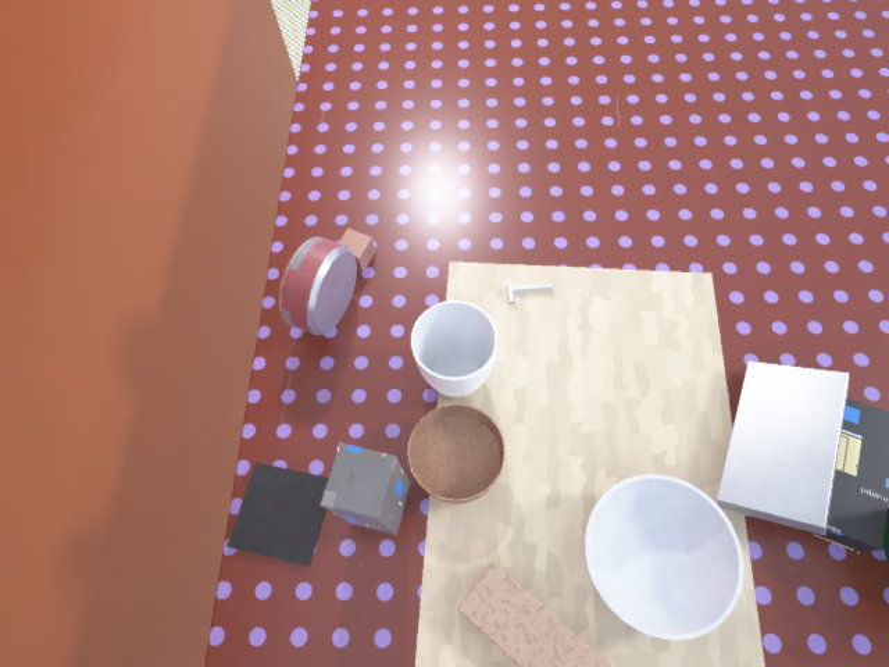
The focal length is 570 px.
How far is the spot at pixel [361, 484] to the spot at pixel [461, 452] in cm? 12.8 centimeters
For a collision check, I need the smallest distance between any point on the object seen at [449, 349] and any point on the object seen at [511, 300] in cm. 6.1 centimeters
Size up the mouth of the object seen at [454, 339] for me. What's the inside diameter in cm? 6.5 centimeters
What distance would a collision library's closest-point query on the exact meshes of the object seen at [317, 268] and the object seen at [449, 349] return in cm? 8.9 centimeters
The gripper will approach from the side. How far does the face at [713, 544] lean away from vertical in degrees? 33 degrees
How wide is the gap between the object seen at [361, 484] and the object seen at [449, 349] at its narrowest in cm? 7.2 centimeters
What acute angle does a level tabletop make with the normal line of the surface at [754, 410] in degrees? 61 degrees
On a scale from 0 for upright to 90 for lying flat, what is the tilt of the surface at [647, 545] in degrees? 90 degrees
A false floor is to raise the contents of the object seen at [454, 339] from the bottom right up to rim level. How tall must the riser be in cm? 7.6 centimeters
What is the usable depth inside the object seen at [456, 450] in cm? 2.6 centimeters
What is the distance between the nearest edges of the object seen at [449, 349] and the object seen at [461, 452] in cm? 0.8 centimeters
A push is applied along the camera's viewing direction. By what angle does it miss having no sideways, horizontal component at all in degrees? 25 degrees
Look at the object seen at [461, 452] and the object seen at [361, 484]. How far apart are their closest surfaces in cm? 0.5 centimeters
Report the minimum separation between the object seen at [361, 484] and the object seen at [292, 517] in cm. 2.3 centimeters
